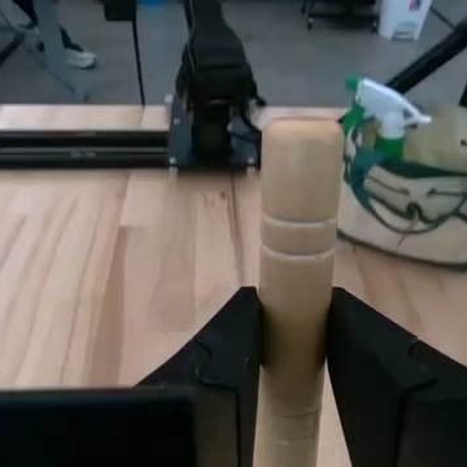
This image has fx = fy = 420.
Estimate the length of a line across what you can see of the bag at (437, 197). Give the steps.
Physical size ≈ 18.1 cm
Endpoints: (422, 261), (459, 108)
Size in the image = √((459 - 422)² + (261 - 108)²) = 157 px
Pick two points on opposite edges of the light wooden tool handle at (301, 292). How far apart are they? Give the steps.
Physical size ≈ 1.6 cm
Endpoints: (259, 292), (330, 293)
Size in the image = √((330 - 259)² + (293 - 292)²) = 71 px
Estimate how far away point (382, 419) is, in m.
0.066
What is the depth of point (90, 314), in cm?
41.2
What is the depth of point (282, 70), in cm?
288.8
